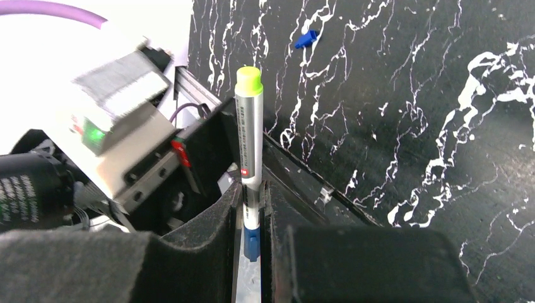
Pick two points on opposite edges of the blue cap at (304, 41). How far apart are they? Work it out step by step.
Actual size ≈ 3.1 cm
Opposite edges: (298, 48), (315, 31)
Size in the image = √((315 − 298)² + (48 − 31)²) = 24 px
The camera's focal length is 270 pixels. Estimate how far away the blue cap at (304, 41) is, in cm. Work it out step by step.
Distance from the camera = focal length × actual size ÷ size in the image = 270 × 3.1 ÷ 24 = 34.9 cm
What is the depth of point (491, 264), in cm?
26.1
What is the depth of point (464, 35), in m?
0.244
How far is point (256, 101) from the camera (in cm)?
10.0
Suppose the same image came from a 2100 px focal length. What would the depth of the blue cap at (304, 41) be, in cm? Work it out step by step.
Distance from the camera = focal length × actual size ÷ size in the image = 2100 × 3.1 ÷ 24 = 271.2 cm
